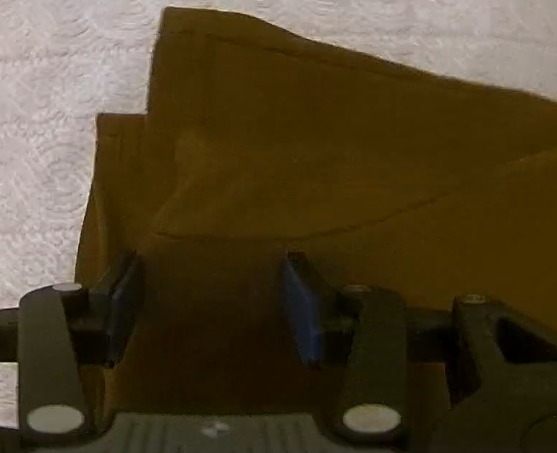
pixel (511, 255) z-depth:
183 mm
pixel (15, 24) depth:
175 mm
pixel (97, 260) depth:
163 mm
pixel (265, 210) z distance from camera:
171 mm
